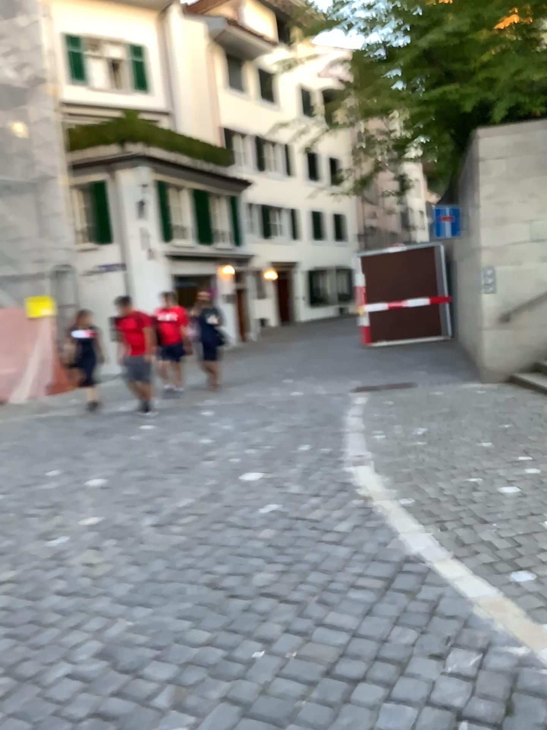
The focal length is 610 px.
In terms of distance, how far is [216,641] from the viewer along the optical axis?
98.8 inches

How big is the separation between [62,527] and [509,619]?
9.22 feet

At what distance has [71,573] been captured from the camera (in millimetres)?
3311

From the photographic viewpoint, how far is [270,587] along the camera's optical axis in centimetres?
295

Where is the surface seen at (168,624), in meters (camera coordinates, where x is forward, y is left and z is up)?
(2.69, 0.46, -1.18)

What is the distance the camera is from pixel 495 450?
4.80 metres

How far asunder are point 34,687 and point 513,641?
1845mm

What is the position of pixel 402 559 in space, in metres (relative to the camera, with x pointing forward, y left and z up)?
(3.18, -0.67, -1.05)

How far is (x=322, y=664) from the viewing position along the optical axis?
230 centimetres

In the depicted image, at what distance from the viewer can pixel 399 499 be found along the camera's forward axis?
4.09 metres

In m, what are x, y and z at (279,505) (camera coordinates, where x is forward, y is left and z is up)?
(4.20, -0.05, -1.02)

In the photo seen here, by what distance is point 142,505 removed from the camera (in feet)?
14.5

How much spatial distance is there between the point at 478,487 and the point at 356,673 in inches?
84.5

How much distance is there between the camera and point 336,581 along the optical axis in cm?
297

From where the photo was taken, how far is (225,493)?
180 inches
